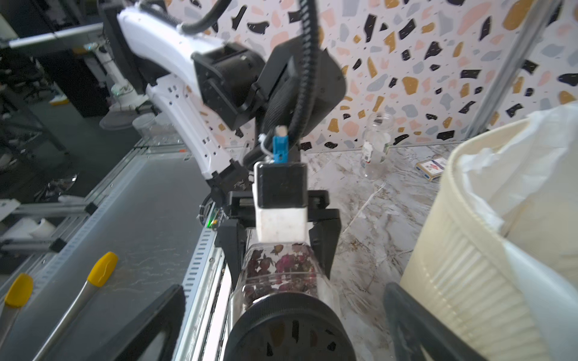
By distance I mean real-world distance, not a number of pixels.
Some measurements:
* **distance the point at <477, 175> to the point at <411, 331>:** 0.167 metres
* **distance the point at <478, 249> to the point at <351, 215>:** 0.367 metres
* **distance the point at <513, 192> to the point at <436, 122>:** 0.560 metres
* **closer to viewer the point at <478, 249> vs the point at <513, 192>:** the point at <478, 249>
* **sensor-to-point at <411, 331> distance:** 0.076 metres
